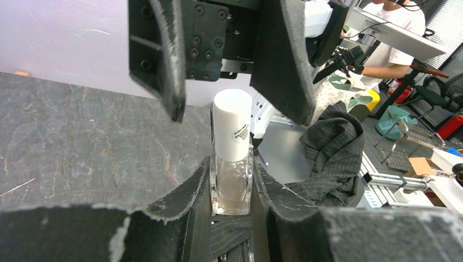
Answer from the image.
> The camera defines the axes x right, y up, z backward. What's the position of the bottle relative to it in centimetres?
(-0.1, -1.2, -10.9)
